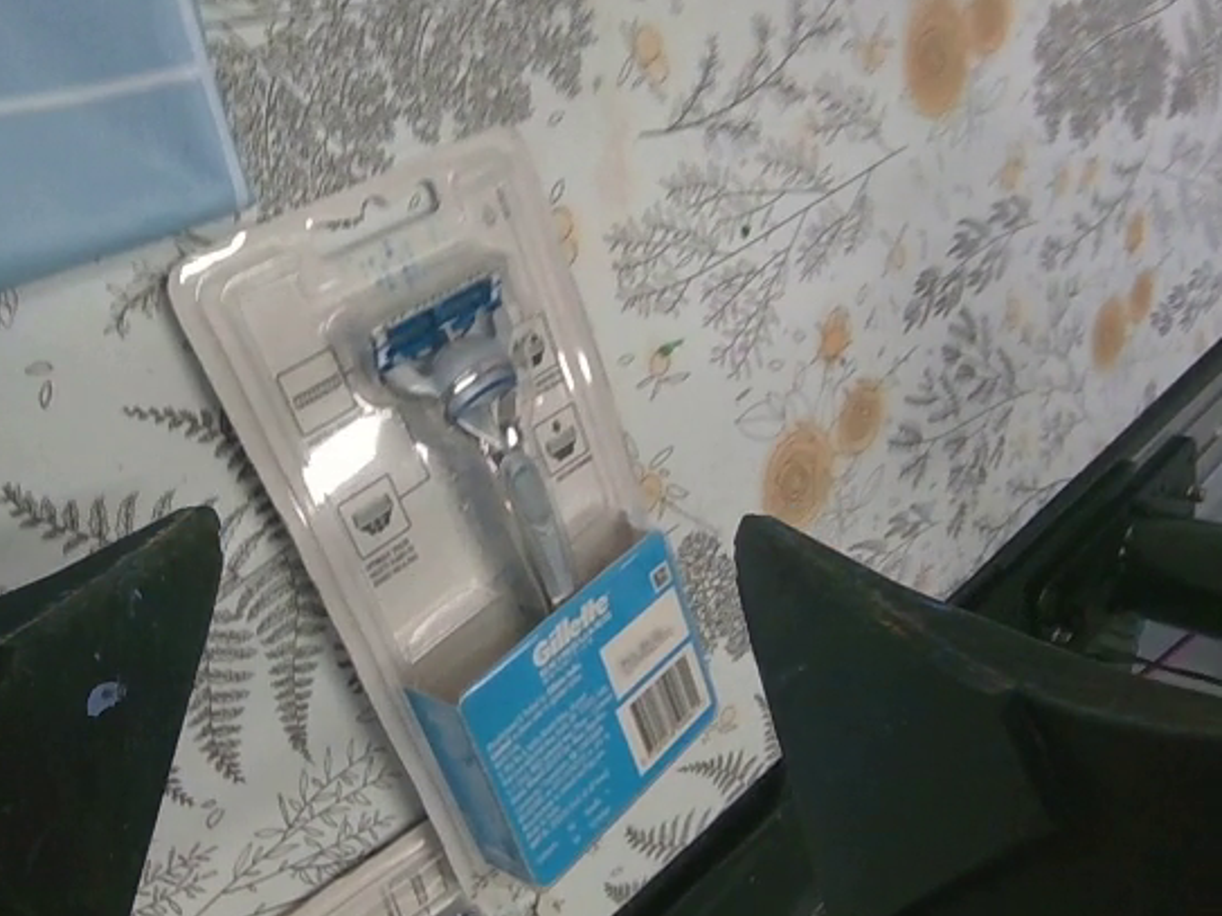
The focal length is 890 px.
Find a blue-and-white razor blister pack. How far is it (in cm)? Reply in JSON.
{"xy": [394, 340], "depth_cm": 21.2}
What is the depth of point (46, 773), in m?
0.093
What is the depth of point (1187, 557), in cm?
46.4
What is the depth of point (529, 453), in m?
0.247
